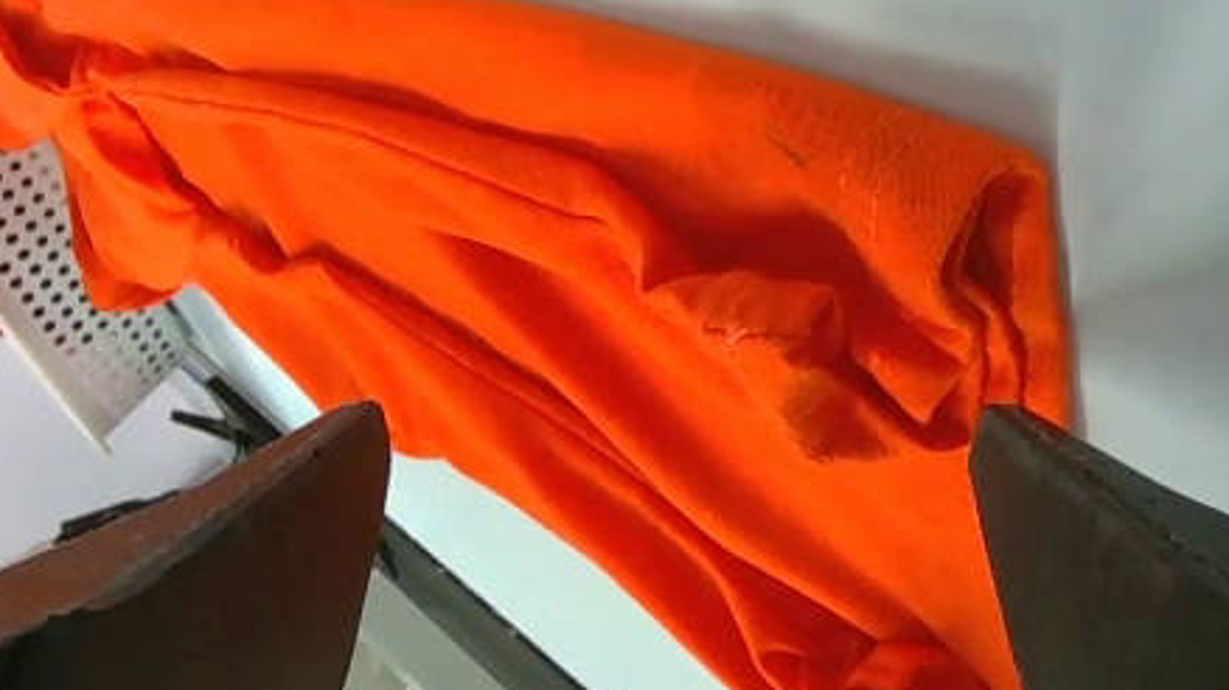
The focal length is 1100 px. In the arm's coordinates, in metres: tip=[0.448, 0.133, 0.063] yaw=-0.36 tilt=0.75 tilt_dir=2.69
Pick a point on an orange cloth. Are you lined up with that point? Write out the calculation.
Orange cloth: at (705, 298)
Spot straight below the gripper: (853, 262)
Error right in the picture ≈ -0.021 m
Error up in the picture ≈ -0.014 m
Picture right, in the arm's axes = (cos(yaw), sin(yaw)) = (cos(-0.36), sin(-0.36)) = (0.936, -0.352)
Picture up, in the arm's axes = (-sin(yaw), cos(yaw)) = (0.352, 0.936)
Move = error right × picture right + error up × picture up = -0.021 × (0.936, -0.352) + (-0.014) × (0.352, 0.936) = (-0.025, -0.006) m
New position = tip + move = (0.448, 0.133) + (-0.025, -0.006) = (0.423, 0.127) m
Distance to move = √((-0.025)² + (-0.006)²) = 0.026 m
Lined up (within 0.02 m)? 0.026 ≥ 0.02, so no
